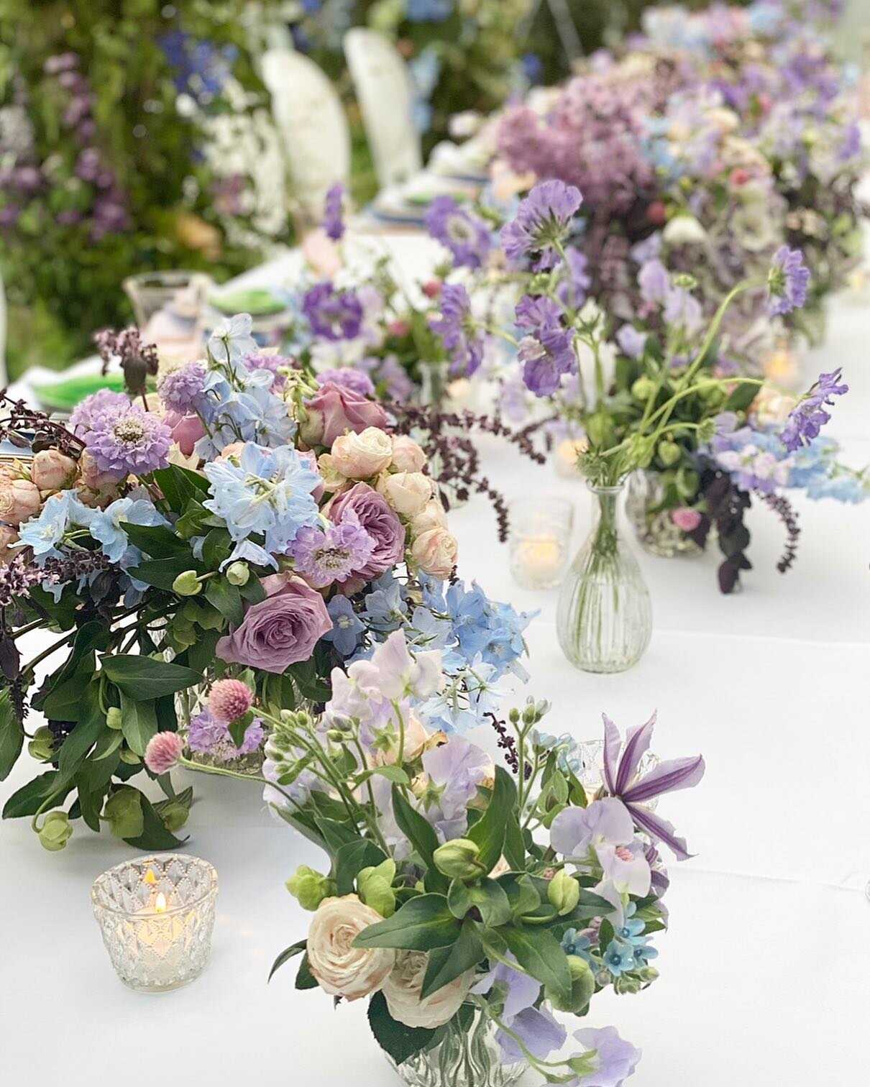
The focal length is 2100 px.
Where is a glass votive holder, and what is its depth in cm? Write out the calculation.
Location: (157, 919)
Opposite edges: (152, 991), (161, 855)
Apparent span = √((161 − 152)² + (991 − 855)²) = 136 px
True span ≈ 7.3 cm
Depth = focal length × true span / apparent span = 2100 × 7.3 / 136 = 112.7 cm
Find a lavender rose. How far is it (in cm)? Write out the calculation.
Location: (278, 627)
Opposite edges: (222, 660), (322, 597)
Apparent span = √((322 − 222)² + (660 − 597)²) = 118 px
True span ≈ 6.8 cm
Depth = focal length × true span / apparent span = 2100 × 6.8 / 118 = 121.0 cm
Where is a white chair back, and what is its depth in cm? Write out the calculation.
Location: (308, 127)
Opposite edges: (288, 49), (321, 216)
Apparent span = √((321 − 288)² + (216 − 49)²) = 170 px
True span ≈ 28.7 cm
Depth = focal length × true span / apparent span = 2100 × 28.7 / 170 = 354.5 cm
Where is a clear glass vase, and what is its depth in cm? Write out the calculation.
Location: (604, 597)
Opposite edges: (604, 671), (606, 488)
Apparent span = √((606 − 604)² + (671 − 488)²) = 183 px
True span ≈ 12.7 cm
Depth = focal length × true span / apparent span = 2100 × 12.7 / 183 = 145.7 cm
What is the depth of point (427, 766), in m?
1.008
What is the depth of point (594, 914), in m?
0.972
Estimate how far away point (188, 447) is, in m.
1.281
